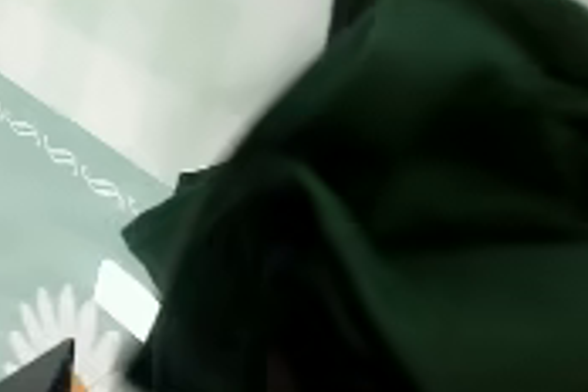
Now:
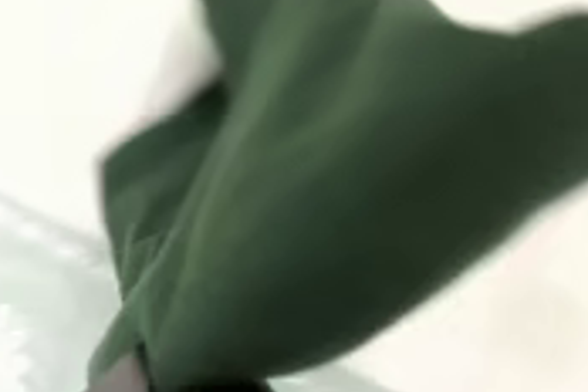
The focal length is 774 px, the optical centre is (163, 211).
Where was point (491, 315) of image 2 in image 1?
out of view
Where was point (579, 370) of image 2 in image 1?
out of view
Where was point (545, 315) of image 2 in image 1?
out of view
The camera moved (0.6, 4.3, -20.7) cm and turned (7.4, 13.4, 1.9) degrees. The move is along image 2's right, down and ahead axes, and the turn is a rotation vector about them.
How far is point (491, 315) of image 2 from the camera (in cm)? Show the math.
Same point in image 1: out of view, so can't triangulate
Depth by eye ≈ 36.3 cm
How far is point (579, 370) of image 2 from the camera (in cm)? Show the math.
Same point in image 1: out of view, so can't triangulate
Depth by eye ≈ 34.4 cm
